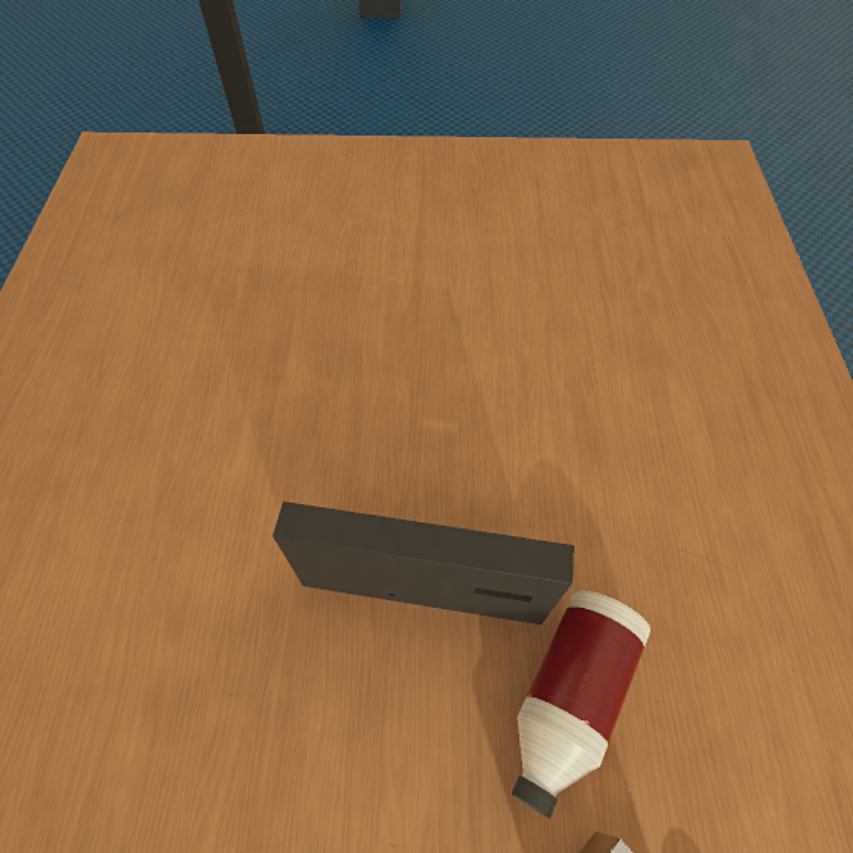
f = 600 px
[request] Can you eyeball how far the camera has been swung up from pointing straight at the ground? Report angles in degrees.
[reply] 31
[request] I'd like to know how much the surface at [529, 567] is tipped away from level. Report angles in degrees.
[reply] 1
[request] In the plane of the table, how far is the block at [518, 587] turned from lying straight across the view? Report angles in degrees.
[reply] 9
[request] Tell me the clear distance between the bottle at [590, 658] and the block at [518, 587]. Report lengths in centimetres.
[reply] 1.0
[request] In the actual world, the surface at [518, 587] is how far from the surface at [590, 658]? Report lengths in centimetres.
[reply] 7.7
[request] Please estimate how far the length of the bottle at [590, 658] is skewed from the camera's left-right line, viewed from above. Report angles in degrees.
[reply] 60
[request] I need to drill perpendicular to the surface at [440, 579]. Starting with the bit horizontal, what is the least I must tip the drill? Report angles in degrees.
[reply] 0
